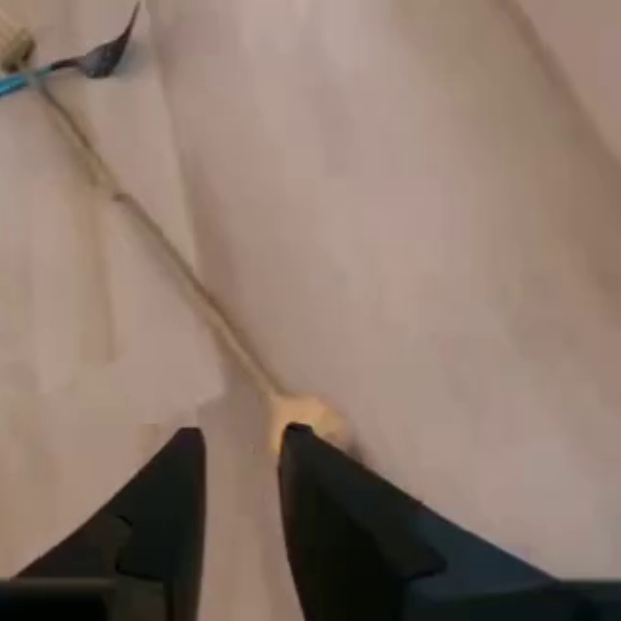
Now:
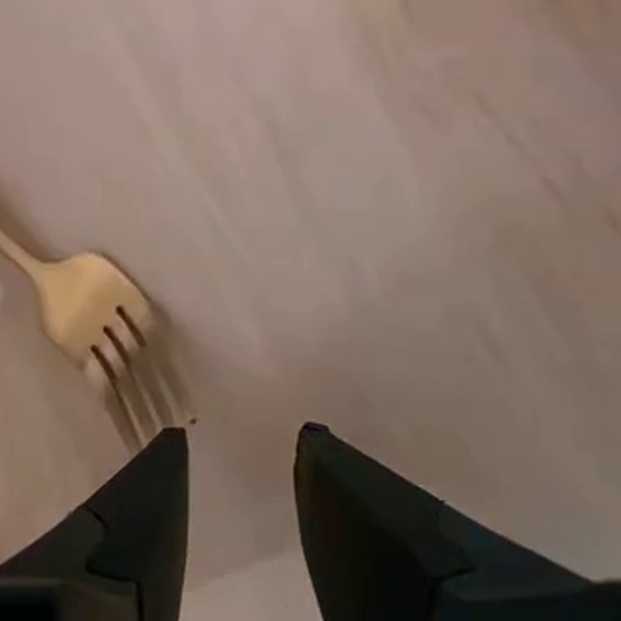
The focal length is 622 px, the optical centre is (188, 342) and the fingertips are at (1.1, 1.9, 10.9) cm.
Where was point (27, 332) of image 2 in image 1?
[238, 423]
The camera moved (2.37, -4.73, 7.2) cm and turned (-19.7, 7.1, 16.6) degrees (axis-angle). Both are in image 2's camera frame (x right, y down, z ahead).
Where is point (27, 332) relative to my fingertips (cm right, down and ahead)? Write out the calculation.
Same point in image 1: (238, 423)
Lens distortion: small
Without the rotation = (238, 423) rotated by (19.7, -7.1, -16.6) degrees = (151, 203)
Parallax in y = 203 - 332 = -129 px
Pixels from centre = 203 - 342 = -139 px
Depth = (focal length * move down - pixels from centre * move ahead) / parallax = (622 * (-4.73) - (-139) * 7.2) / (-129) = (-2942.06 - (-1000.8)) / (-129) = -1941.26 / (-129) = 15.0 cm
Right of the camera = (x - centre x) * depth / focal length = (27 - 188) * 15.0 / 622 = -3.9 cm
Down from the camera = (y - centre y) * depth / focal length = (332 - 342) * 15.0 / 622 = -0.2 cm
Offset = (right, down, depth) - fingertips = (-3.9, -0.2, 15.0) - (1.1, 1.9, 10.9) = (-5.0, -2.1, 4.1) cm
Is that point where the fingertips would close? no
